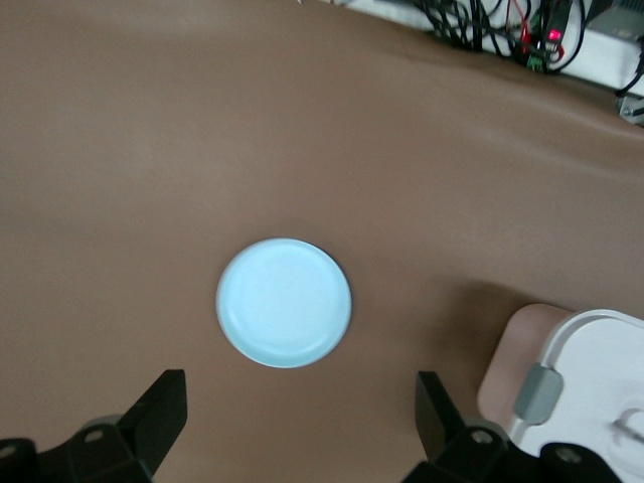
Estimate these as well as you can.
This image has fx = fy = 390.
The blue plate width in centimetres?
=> 19.2 cm
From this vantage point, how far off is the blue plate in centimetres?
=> 55.9 cm
